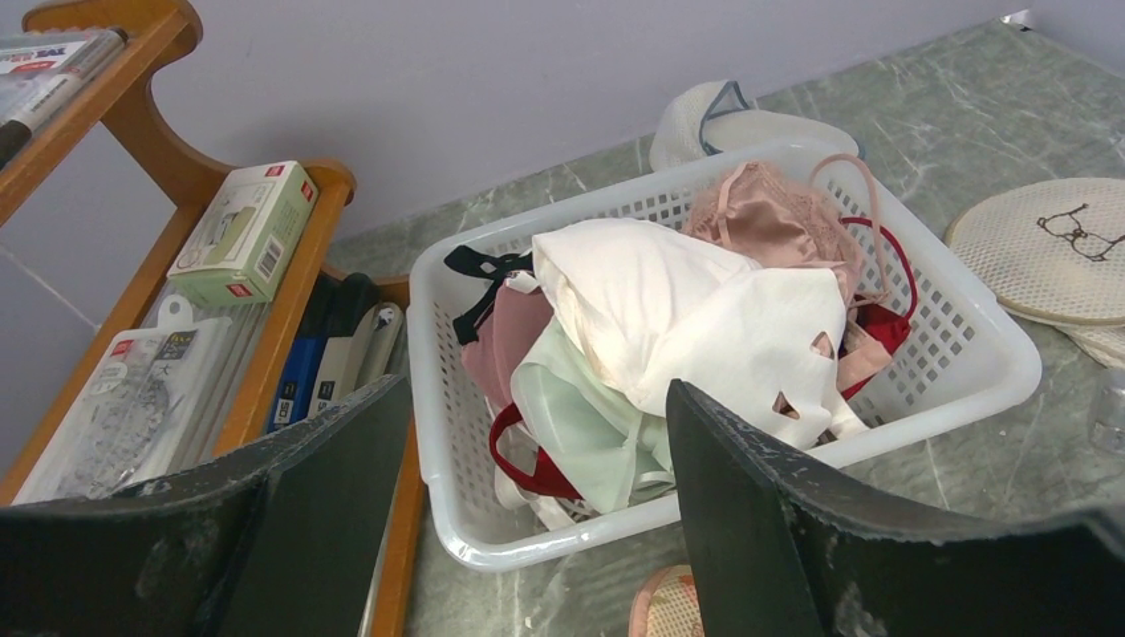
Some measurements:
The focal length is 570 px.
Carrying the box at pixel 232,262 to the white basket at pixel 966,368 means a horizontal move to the right in the frame.
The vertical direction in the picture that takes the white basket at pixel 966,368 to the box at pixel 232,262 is up.
